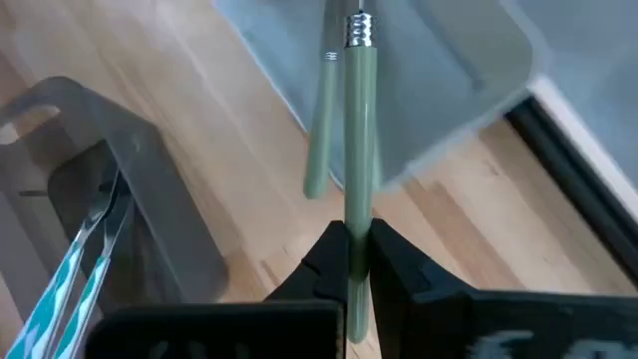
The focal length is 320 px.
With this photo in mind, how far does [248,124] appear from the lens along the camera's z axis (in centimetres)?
28.6

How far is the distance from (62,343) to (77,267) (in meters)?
0.05

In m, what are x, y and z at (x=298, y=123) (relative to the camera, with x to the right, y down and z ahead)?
(-0.023, -0.050, 0.281)

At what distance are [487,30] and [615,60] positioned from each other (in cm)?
13.1

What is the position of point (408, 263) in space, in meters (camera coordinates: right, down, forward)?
(0.019, 0.019, 0.073)

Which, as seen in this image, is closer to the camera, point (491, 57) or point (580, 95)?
point (491, 57)

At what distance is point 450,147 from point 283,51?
0.537ft

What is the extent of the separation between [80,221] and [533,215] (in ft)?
1.31

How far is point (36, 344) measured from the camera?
0.723ft

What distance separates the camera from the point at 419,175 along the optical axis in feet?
0.88

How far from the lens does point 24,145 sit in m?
0.31

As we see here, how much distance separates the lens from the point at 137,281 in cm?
29.1

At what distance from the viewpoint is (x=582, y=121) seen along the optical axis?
254mm

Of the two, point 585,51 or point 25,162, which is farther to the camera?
point 25,162

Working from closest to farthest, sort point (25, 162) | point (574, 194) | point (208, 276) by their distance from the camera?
point (574, 194), point (208, 276), point (25, 162)

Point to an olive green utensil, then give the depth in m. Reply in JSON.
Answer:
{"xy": [360, 130], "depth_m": 0.091}

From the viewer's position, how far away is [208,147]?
29.0cm

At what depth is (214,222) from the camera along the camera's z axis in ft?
0.94
